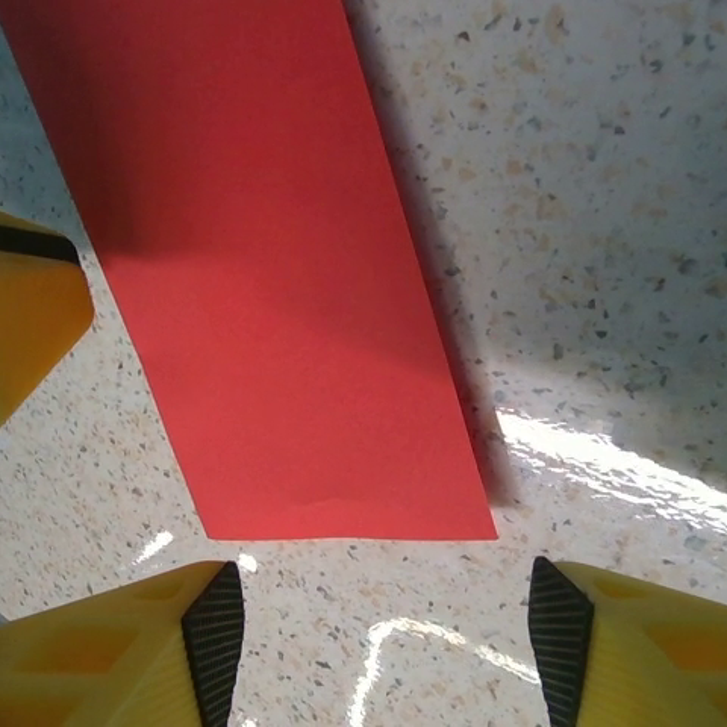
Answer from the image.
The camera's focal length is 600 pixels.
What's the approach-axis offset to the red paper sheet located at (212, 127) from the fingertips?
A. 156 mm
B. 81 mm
B
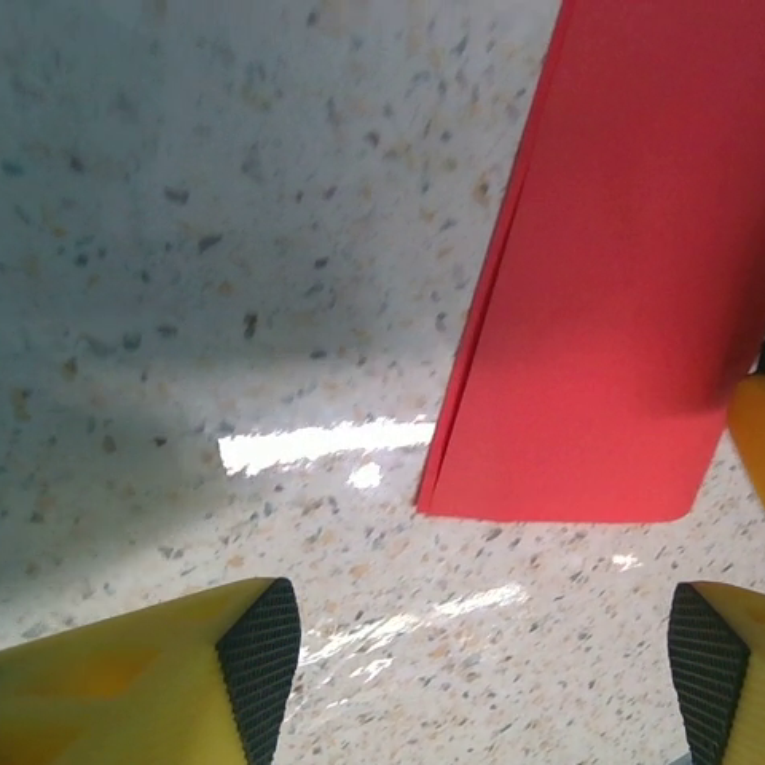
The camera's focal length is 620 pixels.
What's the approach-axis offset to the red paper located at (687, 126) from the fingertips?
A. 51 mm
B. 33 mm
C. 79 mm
C
